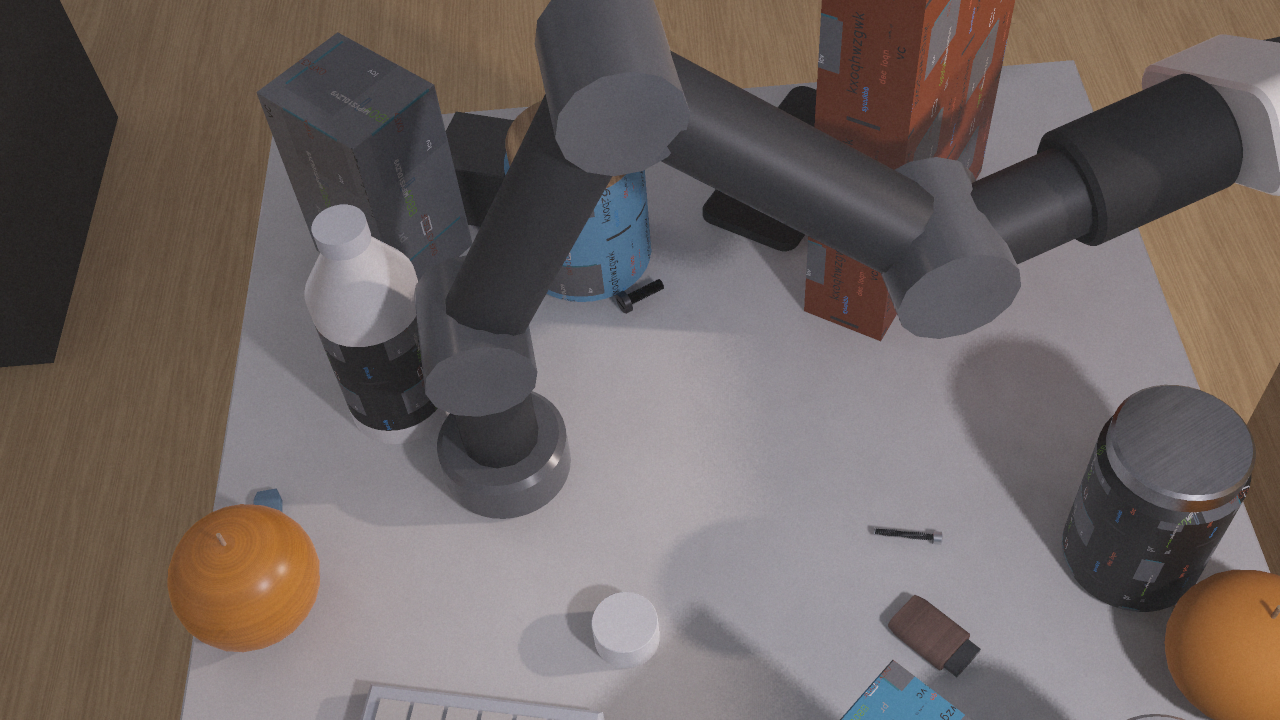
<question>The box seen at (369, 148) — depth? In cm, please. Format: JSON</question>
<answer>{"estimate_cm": 80.7}</answer>
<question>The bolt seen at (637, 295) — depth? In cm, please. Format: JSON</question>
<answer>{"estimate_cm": 89.4}</answer>
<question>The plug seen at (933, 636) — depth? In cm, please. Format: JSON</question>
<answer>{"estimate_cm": 73.4}</answer>
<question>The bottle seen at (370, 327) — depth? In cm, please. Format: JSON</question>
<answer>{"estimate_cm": 75.3}</answer>
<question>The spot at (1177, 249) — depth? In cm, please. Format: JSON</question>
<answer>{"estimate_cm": 177.9}</answer>
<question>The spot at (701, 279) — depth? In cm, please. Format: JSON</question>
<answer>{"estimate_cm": 91.2}</answer>
